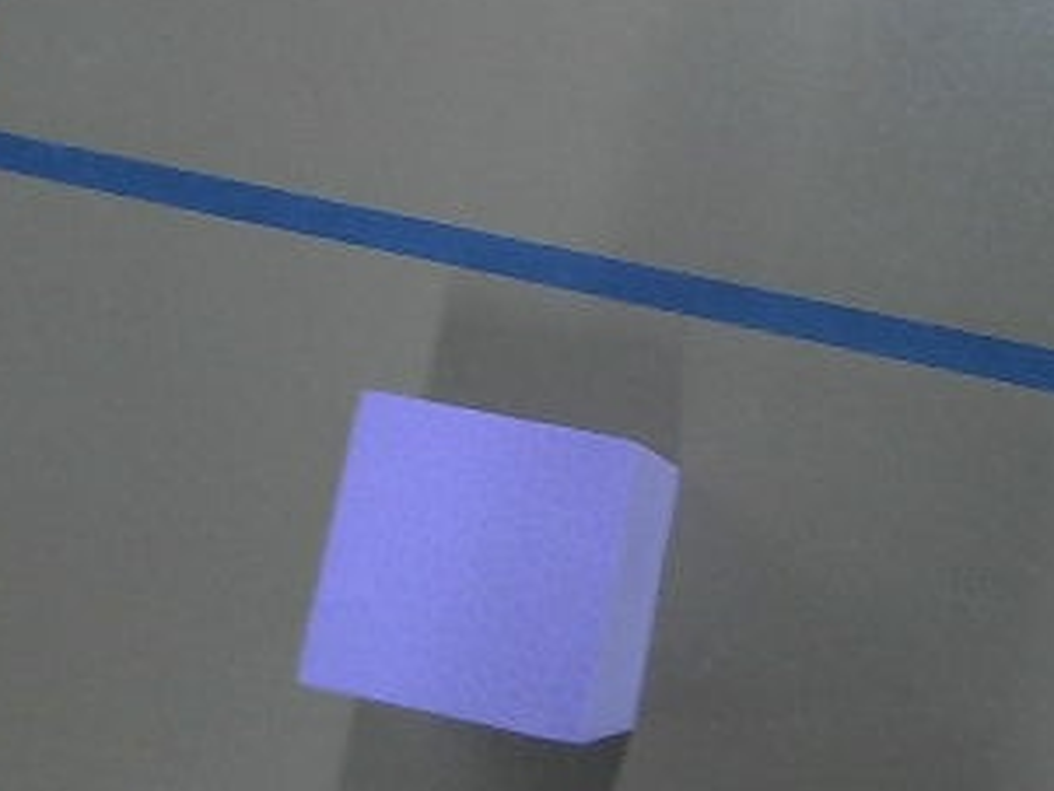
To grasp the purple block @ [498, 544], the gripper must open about 7 centimetres.
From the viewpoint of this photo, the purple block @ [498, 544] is 33 centimetres away.
